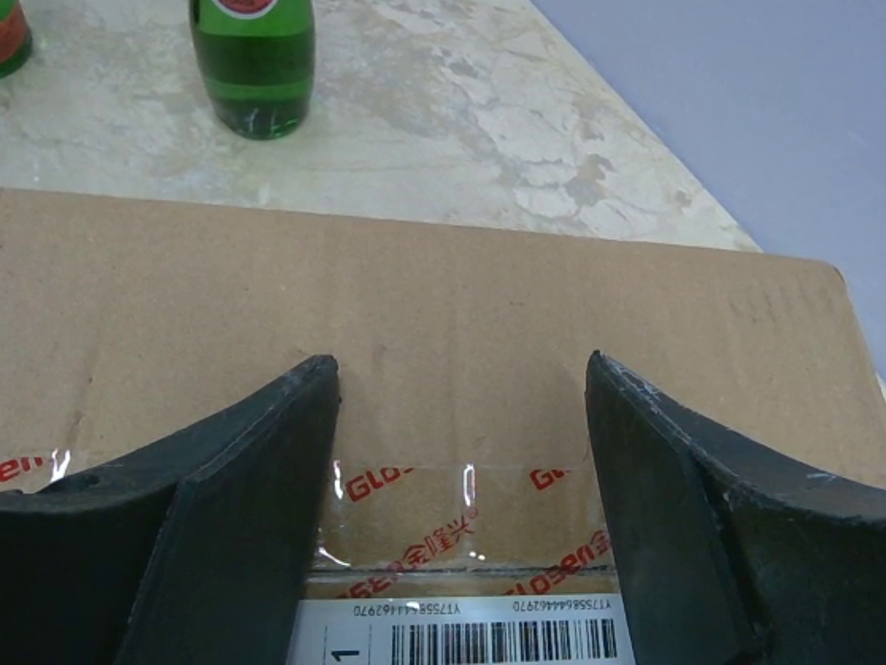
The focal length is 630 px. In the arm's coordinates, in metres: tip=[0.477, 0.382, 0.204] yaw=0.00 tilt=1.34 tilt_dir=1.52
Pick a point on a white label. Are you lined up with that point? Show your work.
White label: at (450, 629)
Going straight down, the gripper lands at: (452, 373)
Error right in the picture ~ -0.001 m
Error up in the picture ~ -0.055 m
Picture right, in the arm's axes = (cos(yaw), sin(yaw)) = (cos(0.00), sin(0.00)) = (1.000, 0.000)
Picture up, in the arm's axes = (-sin(yaw), cos(yaw)) = (0.000, 1.000)
Move = error right * picture right + error up * picture up = -0.001 * (1.000, 0.000) + (-0.055) * (0.000, 1.000) = (-0.001, -0.055) m
New position = tip + move = (0.477, 0.382) + (-0.001, -0.055) = (0.476, 0.327) m
Length of the move = sqrt((-0.001)**2 + (-0.055)**2) = 0.055 m
Lined up (within 0.02 m)? 0.055 >= 0.02, so no
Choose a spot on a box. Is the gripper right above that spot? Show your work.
Box: at (104, 322)
Going straight down, the gripper lands at: (452, 373)
Error right in the picture ~ -0.083 m
Error up in the picture ~ 0.009 m
Picture right, in the arm's axes = (cos(yaw), sin(yaw)) = (cos(0.00), sin(0.00)) = (1.000, 0.000)
Picture up, in the arm's axes = (-sin(yaw), cos(yaw)) = (0.000, 1.000)
Move = error right * picture right + error up * picture up = -0.083 * (1.000, 0.000) + 0.009 * (0.000, 1.000) = (-0.083, 0.009) m
New position = tip + move = (0.477, 0.382) + (-0.083, 0.009) = (0.394, 0.391) m
Length of the move = sqrt((-0.083)**2 + 0.009**2) = 0.083 m
Lined up (within 0.02 m)? 0.083 >= 0.02, so no
